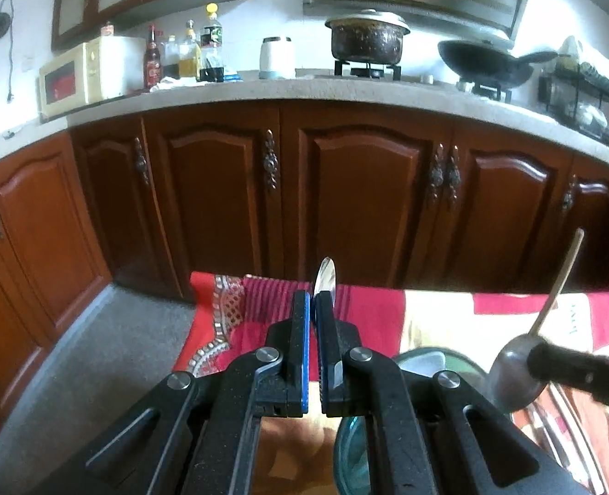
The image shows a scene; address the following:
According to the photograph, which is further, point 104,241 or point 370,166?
point 104,241

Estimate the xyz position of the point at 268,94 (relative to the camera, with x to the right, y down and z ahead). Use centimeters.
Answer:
(-8.0, -33.4, 55.3)

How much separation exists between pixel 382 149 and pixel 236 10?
950 mm

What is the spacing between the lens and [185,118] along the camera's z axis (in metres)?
0.625

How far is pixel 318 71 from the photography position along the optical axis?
0.951m

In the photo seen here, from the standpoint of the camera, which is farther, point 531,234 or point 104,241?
point 104,241

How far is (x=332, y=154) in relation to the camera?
0.626 metres

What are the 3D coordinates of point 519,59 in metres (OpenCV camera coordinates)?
(0.571, -0.489, 0.459)

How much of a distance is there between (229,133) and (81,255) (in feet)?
2.584

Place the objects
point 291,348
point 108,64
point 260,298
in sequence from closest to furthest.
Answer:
point 291,348
point 260,298
point 108,64

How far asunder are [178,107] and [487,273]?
986mm

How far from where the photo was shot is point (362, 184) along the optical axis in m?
0.654

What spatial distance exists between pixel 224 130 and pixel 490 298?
65.1 centimetres

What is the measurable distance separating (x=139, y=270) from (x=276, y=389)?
1.111m

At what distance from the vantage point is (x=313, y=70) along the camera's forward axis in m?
0.960

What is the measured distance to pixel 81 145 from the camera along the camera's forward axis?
70.8 centimetres

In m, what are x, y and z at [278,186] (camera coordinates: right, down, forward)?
(-0.065, -0.152, 0.692)

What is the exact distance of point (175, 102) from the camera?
1.934ft

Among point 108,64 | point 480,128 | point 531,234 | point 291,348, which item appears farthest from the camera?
point 108,64

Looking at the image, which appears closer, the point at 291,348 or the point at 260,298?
the point at 291,348

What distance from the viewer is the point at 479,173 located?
0.577m

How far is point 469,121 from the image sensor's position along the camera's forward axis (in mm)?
514

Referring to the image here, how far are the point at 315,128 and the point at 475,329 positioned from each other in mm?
512
